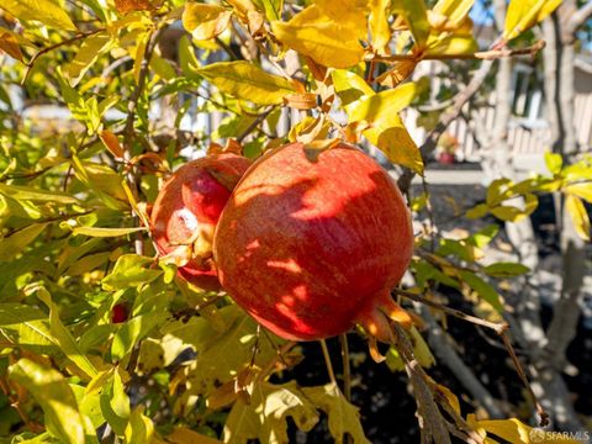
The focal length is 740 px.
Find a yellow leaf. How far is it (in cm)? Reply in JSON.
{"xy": [247, 82], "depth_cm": 39.2}
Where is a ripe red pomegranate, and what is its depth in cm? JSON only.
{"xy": [315, 244], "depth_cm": 37.1}
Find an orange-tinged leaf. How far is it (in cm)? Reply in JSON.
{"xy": [321, 38], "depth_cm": 34.5}
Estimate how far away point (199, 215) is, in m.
0.442
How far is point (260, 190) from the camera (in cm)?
38.6
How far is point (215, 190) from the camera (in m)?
0.446
